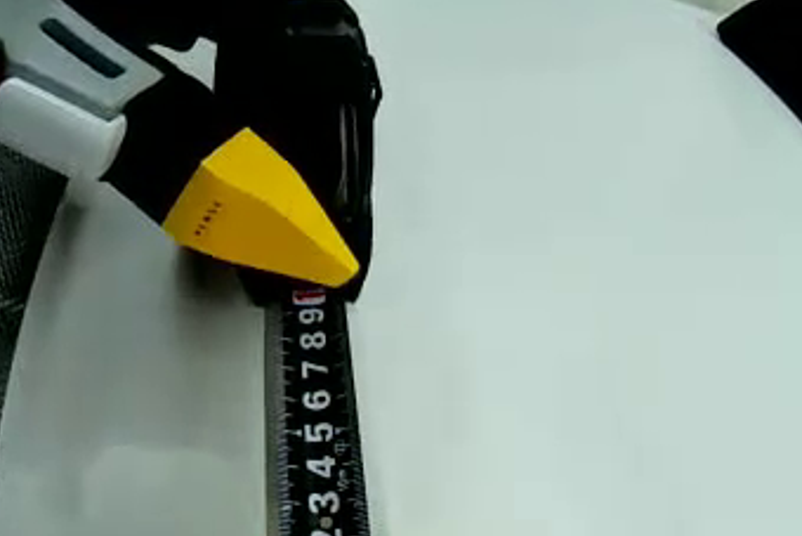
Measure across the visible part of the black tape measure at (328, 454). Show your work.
Real span ≈ 2.3 cm
Edge pixels: (274, 457), (359, 453)
Span in pixels = √((359 − 274)² + (457 − 453)²) = 85 px
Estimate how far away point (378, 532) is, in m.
0.135
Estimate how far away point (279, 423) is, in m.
0.142
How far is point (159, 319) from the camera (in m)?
0.174
